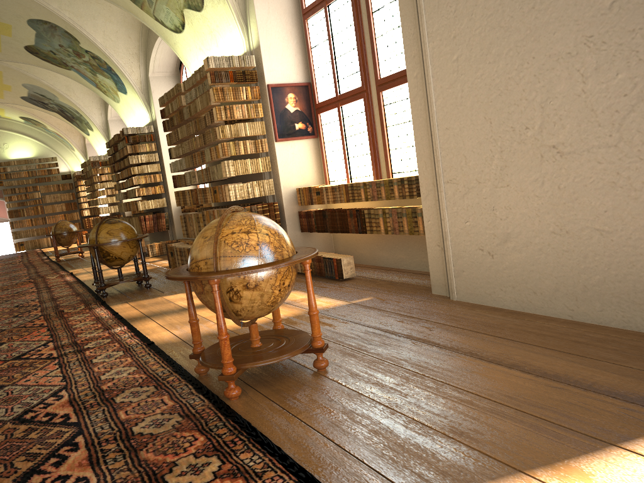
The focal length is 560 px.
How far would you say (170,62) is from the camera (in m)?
16.3

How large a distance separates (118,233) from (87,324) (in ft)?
9.16

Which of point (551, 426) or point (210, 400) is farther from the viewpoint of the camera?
point (210, 400)

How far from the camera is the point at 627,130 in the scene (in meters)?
4.27

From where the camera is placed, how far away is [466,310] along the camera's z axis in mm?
5824

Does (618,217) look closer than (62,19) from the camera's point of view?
Yes

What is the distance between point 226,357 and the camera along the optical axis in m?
4.20

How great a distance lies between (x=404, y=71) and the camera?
25.5 ft

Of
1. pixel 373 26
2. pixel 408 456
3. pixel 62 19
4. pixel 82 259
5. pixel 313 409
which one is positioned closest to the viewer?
pixel 408 456

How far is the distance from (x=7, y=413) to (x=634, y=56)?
5636 mm

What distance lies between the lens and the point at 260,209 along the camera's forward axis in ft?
31.9

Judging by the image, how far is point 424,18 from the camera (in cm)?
592

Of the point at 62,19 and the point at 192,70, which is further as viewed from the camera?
the point at 62,19

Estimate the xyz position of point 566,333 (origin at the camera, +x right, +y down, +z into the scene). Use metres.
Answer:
(2.05, 0.68, 4.68)

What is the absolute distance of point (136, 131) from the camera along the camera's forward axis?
53.4 feet

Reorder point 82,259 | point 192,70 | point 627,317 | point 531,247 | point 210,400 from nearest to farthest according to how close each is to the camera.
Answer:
1. point 210,400
2. point 627,317
3. point 531,247
4. point 192,70
5. point 82,259

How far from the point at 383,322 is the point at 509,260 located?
1.41m

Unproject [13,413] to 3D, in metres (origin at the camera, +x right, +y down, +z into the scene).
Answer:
(-2.52, 1.31, 4.56)

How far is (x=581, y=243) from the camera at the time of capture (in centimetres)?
479

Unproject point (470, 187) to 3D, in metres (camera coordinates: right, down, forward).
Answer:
(1.55, -0.68, 5.81)

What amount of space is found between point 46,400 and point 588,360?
14.4ft

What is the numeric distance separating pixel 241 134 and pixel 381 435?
23.6 feet

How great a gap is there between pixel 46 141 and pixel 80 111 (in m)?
9.86
